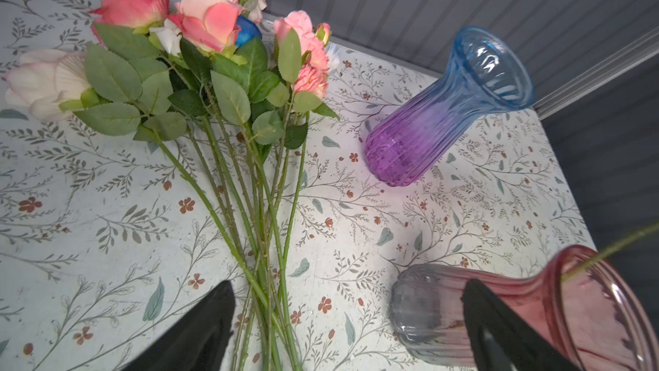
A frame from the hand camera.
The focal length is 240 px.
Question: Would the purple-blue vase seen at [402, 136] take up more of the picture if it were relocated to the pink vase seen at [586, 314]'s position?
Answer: yes

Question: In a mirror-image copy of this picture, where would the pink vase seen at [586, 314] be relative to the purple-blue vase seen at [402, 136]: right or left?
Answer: left

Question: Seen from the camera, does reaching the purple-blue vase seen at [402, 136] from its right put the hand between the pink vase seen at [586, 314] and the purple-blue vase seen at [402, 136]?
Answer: yes

